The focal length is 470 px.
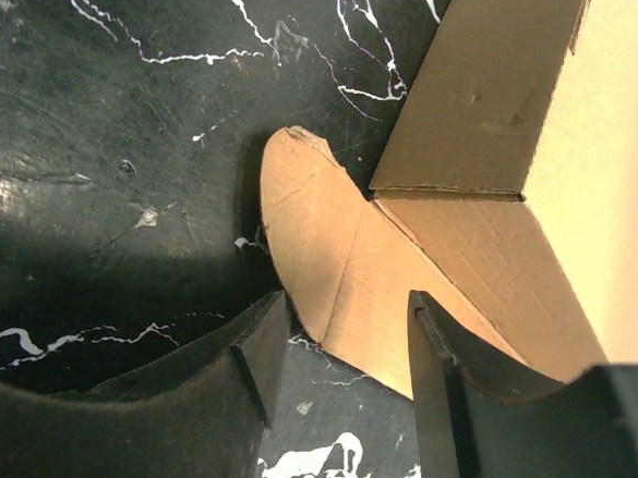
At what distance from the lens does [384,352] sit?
0.621 ft

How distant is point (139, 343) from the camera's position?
0.125 meters

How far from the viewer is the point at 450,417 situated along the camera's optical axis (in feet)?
0.238

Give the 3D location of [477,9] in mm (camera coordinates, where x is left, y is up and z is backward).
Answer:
(-67, 97, -193)

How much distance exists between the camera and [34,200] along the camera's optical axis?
0.106 metres

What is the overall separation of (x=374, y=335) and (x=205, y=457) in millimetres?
117

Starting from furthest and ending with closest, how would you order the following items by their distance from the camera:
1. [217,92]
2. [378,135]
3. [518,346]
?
[518,346] > [378,135] > [217,92]

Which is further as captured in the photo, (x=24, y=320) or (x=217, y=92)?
(x=217, y=92)

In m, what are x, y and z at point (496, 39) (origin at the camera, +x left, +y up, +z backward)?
(-0.069, 0.077, -0.176)

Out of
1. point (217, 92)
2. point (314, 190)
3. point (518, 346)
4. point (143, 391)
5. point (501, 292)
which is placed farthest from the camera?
point (518, 346)

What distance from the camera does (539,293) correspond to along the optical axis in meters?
0.193

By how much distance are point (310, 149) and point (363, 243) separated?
42mm

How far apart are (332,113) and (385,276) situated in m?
0.065

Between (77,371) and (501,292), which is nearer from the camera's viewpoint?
(77,371)

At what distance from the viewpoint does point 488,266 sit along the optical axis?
188 mm

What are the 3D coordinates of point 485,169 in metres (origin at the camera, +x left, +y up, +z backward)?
(-0.054, 0.022, -0.147)

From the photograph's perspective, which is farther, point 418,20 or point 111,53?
point 418,20

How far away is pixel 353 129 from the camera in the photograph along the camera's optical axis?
17.3 centimetres

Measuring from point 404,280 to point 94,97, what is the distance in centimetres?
12.8

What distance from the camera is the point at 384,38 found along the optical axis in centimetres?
18.0

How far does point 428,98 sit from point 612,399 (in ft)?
0.546

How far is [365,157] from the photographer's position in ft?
0.585

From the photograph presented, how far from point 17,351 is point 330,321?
0.302ft
